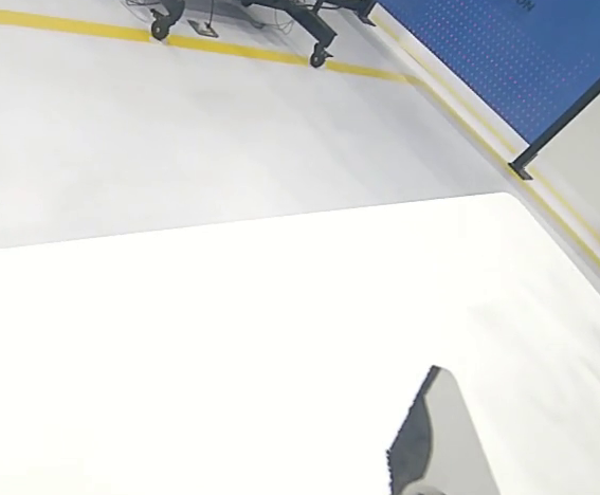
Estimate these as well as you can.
Of point (531, 19) and point (240, 55), the more remote from the camera is point (531, 19).
From the look of it, point (529, 63) is 3.44 m from the camera.
Of the pair point (215, 132) and point (515, 161), the one farther out is point (515, 161).
